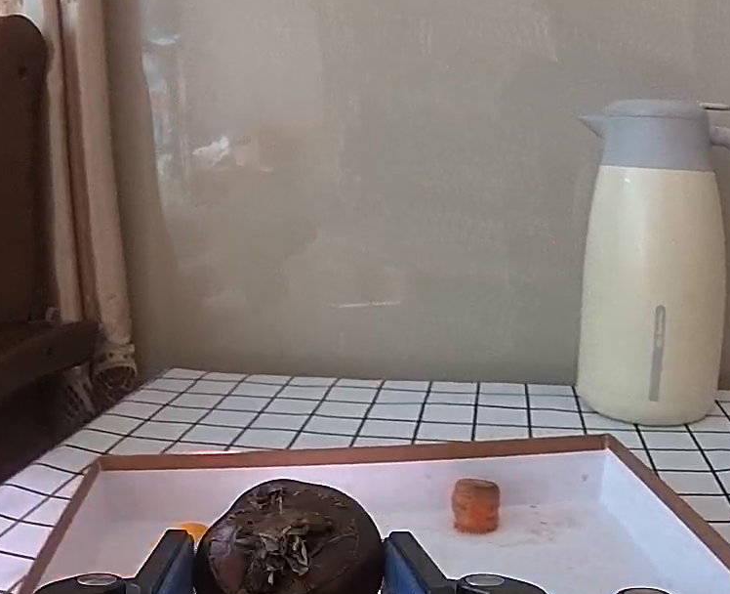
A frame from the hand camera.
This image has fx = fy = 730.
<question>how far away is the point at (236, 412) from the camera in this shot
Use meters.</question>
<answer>0.633 m</answer>
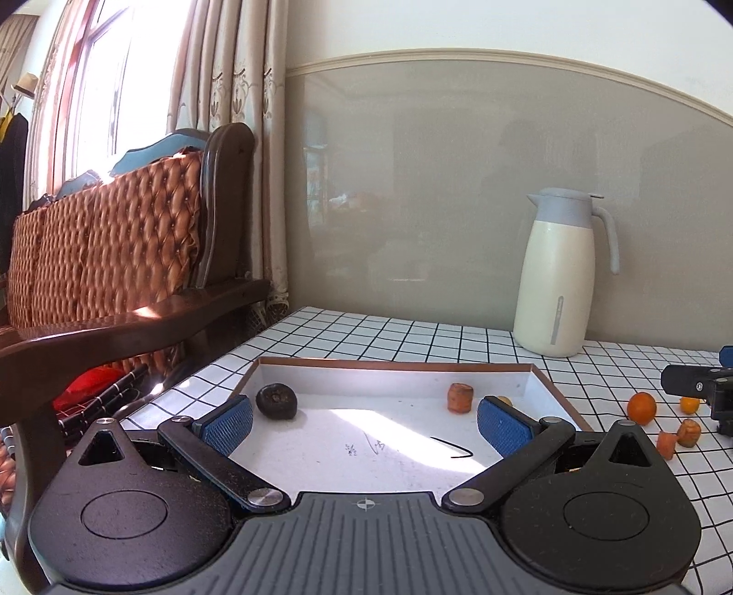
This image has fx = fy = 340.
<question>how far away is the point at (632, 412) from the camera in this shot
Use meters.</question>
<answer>0.304 m</answer>
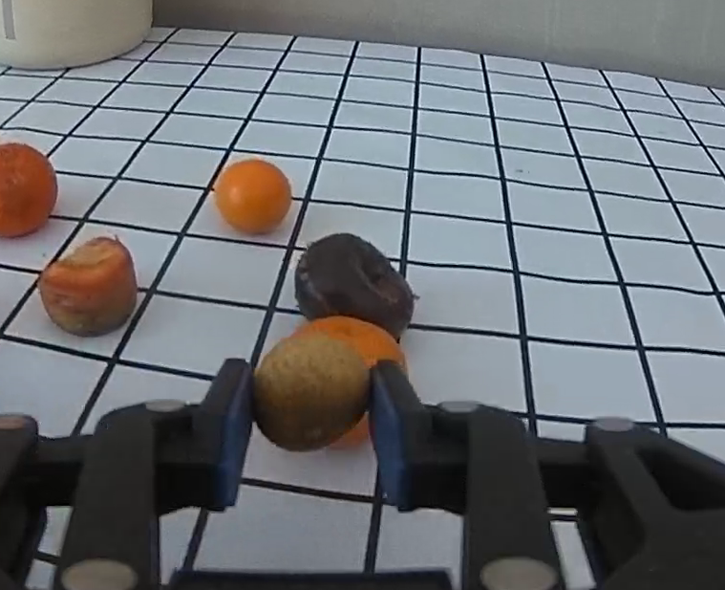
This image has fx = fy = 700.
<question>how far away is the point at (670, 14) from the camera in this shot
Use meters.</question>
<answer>0.488 m</answer>
